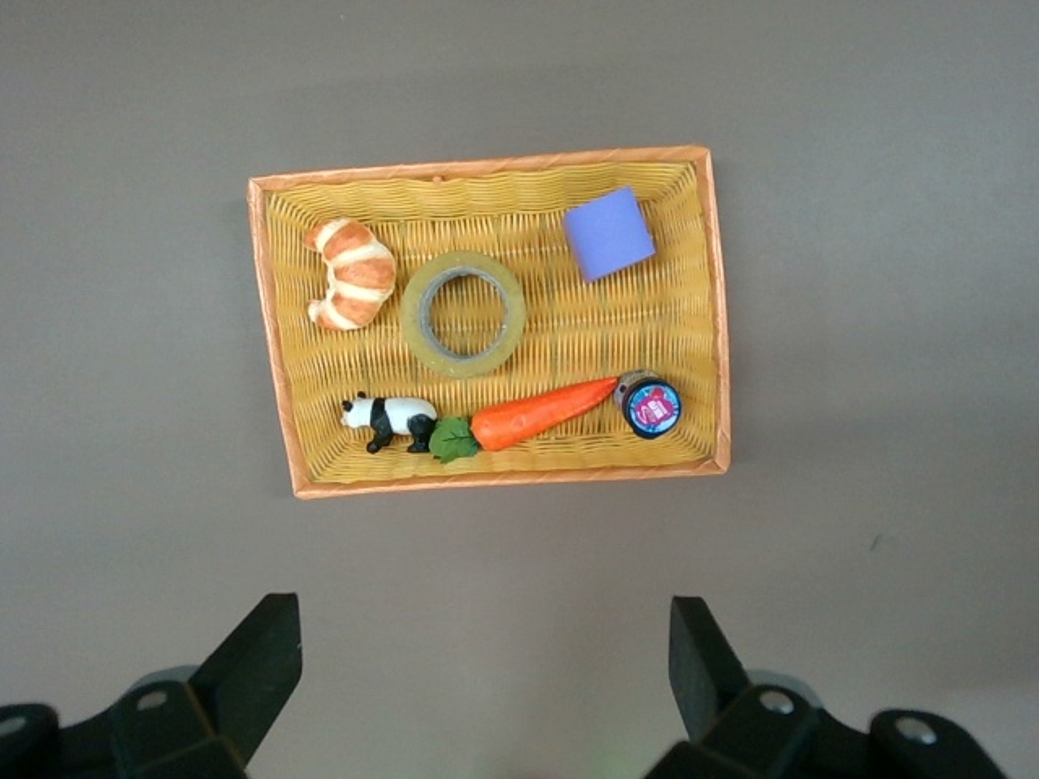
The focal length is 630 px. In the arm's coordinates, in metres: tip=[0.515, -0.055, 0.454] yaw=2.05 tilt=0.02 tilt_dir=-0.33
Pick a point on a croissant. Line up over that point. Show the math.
Croissant: at (362, 268)
Going straight down, the gripper lands at: (520, 417)
Offset right in the image ≈ -0.136 m
Offset up in the image ≈ 0.136 m
Image right, in the arm's axes = (cos(yaw), sin(yaw)) = (cos(2.05), sin(2.05)) = (-0.461, 0.887)
Image up, in the arm's axes = (-sin(yaw), cos(yaw)) = (-0.887, -0.461)
Move = offset right · image right + offset up · image up = -0.136 · (-0.461, 0.887) + 0.136 · (-0.887, -0.461) = (-0.058, -0.183) m
Target = tip + move = (0.515, -0.055) + (-0.058, -0.183) = (0.457, -0.238) m
Distance to move = √((-0.058)² + (-0.183)²) = 0.192 m
Lined up before moving (within 0.02 m)? 0.192 ≥ 0.02, so no
